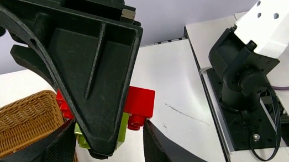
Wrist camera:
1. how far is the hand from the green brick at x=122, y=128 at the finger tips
around 1.3 cm
